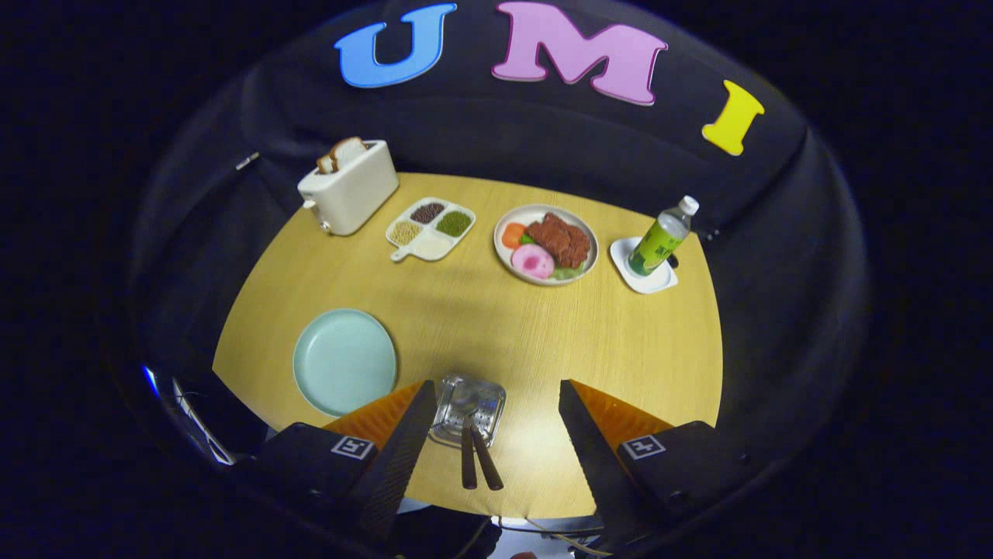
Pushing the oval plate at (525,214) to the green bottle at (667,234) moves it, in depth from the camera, closer
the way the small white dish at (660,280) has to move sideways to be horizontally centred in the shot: left.
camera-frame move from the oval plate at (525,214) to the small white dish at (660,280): 25.6cm right, 16.0cm down and 8.7cm back
